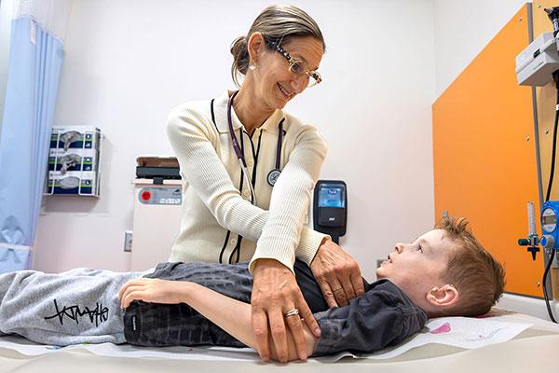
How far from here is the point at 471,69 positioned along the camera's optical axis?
2252mm

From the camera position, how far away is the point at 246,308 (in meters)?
0.91

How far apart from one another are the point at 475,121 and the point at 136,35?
223 centimetres

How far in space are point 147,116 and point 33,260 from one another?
3.72 feet

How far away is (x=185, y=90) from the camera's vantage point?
296 cm

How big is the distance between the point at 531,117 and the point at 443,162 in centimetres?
104

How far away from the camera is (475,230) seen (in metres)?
2.11

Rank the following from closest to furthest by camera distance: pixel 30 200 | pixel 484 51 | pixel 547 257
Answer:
pixel 547 257
pixel 484 51
pixel 30 200

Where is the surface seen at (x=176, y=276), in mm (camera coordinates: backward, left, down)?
(-1083, 252, 220)

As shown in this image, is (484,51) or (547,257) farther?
(484,51)

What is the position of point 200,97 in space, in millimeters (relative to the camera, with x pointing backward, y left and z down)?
(-2955, 527, -595)

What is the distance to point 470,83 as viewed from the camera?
2275 millimetres

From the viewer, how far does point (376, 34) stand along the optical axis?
295 cm

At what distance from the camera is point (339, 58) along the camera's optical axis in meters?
2.94

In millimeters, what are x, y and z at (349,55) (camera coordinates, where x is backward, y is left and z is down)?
(-2941, -468, -871)

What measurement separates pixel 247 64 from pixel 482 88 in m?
1.28

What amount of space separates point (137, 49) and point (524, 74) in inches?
95.0

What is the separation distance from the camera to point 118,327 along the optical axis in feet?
3.33

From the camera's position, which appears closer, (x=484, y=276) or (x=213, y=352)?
(x=213, y=352)

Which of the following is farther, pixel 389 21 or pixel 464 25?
pixel 389 21

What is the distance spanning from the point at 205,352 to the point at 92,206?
2.23 m

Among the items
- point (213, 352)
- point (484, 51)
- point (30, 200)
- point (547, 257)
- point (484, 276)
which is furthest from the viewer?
point (30, 200)

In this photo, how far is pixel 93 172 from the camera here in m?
2.82
